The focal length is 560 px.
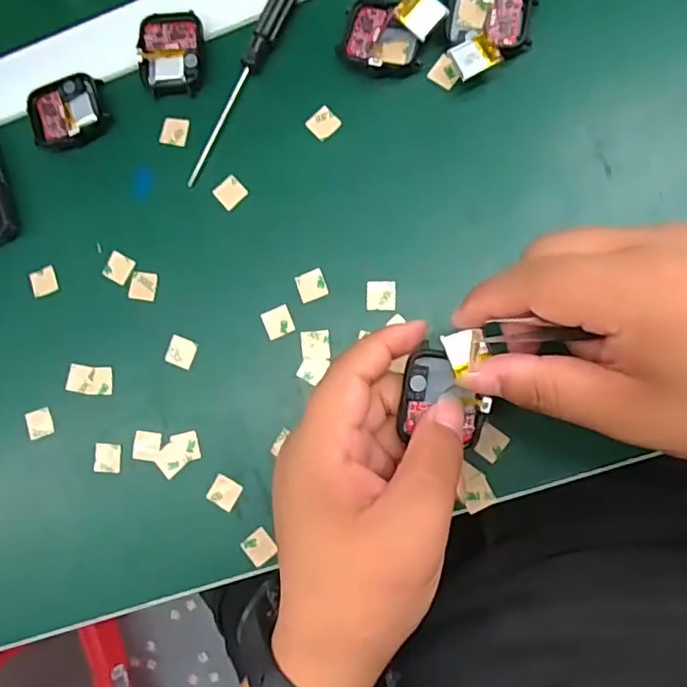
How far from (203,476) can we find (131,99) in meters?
0.221

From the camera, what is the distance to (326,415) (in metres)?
0.229

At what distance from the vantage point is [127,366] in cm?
31.7

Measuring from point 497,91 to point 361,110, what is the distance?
7.4cm

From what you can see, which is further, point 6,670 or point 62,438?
point 6,670

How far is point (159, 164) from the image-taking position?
32.5 centimetres

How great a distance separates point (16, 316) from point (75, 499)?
4.42 inches

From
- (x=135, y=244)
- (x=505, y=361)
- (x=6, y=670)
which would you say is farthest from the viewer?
(x=6, y=670)

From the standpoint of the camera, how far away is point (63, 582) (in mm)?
309

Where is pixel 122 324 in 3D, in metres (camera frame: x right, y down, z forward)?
(-0.125, -0.011, 0.318)

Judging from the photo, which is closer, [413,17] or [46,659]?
[413,17]

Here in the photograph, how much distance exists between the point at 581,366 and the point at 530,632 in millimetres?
124

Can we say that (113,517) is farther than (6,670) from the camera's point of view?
No

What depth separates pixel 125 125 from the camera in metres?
0.330

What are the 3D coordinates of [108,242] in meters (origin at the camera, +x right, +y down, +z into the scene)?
(-0.137, -0.059, 0.328)

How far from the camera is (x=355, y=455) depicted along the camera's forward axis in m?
0.227

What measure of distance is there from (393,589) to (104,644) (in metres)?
0.898

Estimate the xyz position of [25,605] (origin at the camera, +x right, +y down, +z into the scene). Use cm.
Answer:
(-17.7, 14.6, 31.3)

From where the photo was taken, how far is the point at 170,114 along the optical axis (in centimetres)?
32.9

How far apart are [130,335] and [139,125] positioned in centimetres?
12.3

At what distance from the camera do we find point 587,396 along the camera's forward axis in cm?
20.9

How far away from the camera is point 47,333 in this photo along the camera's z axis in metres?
0.327

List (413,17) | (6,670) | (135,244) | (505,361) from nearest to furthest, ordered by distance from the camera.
(505,361)
(413,17)
(135,244)
(6,670)
